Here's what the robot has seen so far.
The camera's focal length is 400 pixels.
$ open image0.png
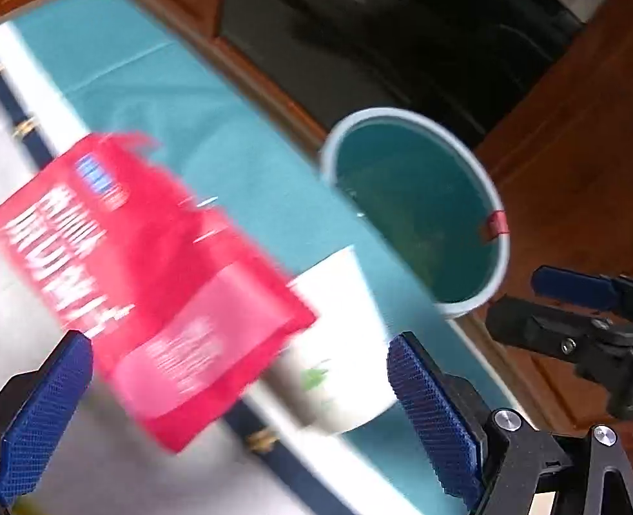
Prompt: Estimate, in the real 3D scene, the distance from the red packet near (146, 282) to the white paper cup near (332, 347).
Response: Around 10.2 cm.

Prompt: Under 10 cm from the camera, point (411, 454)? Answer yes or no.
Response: No.

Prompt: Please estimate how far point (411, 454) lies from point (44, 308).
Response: Around 24.6 cm.

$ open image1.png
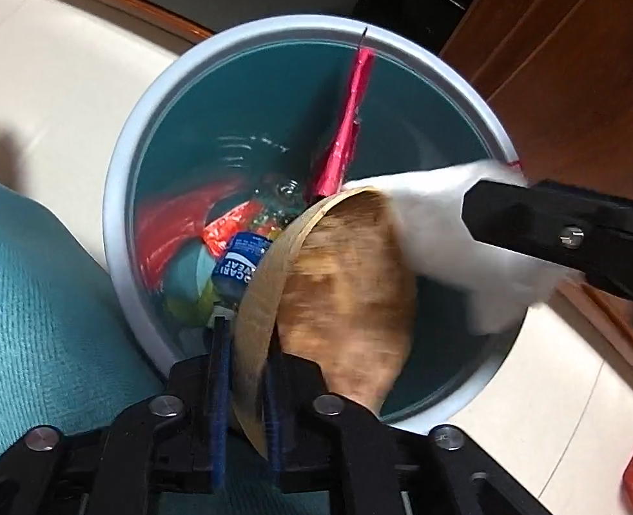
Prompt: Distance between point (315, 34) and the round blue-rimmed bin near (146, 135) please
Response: Around 11.5 cm.

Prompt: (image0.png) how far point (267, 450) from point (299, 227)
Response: Around 14.4 cm.

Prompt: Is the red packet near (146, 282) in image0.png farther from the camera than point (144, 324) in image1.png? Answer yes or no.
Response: Yes.

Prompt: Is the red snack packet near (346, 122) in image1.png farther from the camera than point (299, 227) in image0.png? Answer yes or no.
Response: No.

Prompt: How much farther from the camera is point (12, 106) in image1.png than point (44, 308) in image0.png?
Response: 38.3 cm.

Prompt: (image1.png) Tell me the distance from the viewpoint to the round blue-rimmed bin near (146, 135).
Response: Around 17.5 cm.

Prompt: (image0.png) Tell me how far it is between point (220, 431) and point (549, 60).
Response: Around 54.0 cm.

